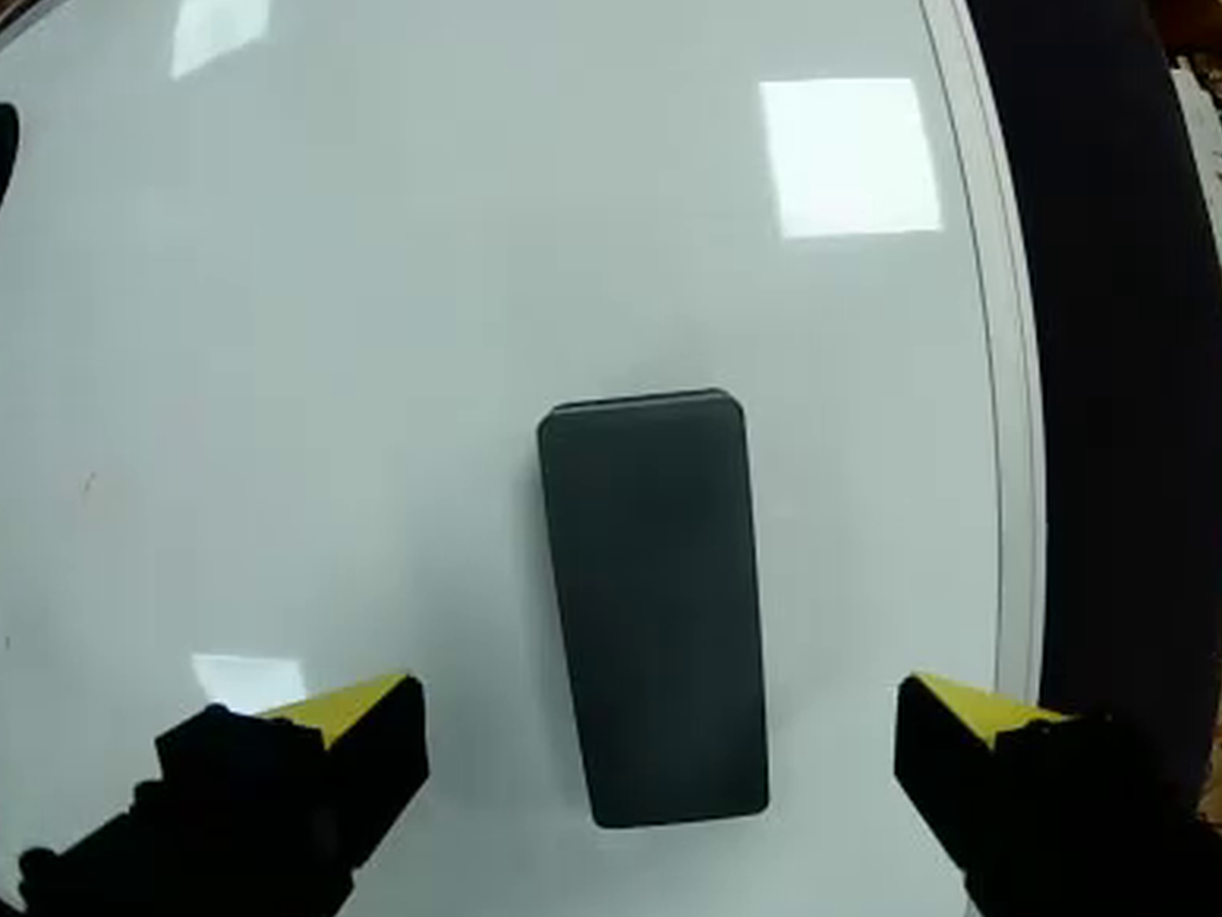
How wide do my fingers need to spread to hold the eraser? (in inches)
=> About 1.8 inches.
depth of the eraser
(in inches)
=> About 5.9 inches.
